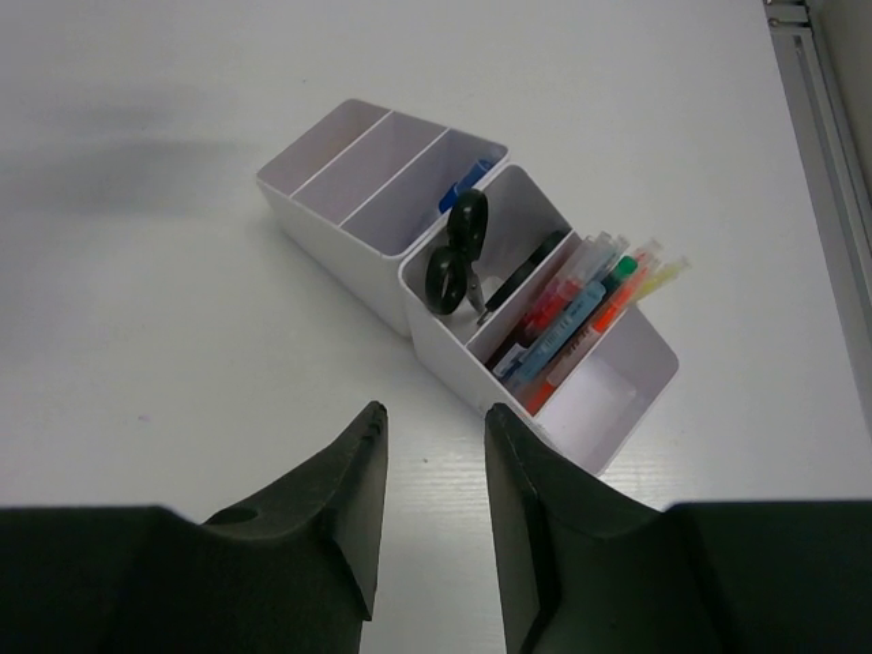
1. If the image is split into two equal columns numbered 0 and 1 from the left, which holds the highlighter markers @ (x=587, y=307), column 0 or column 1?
column 1
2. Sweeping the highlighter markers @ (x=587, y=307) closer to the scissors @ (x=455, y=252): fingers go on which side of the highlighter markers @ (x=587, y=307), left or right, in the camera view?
right
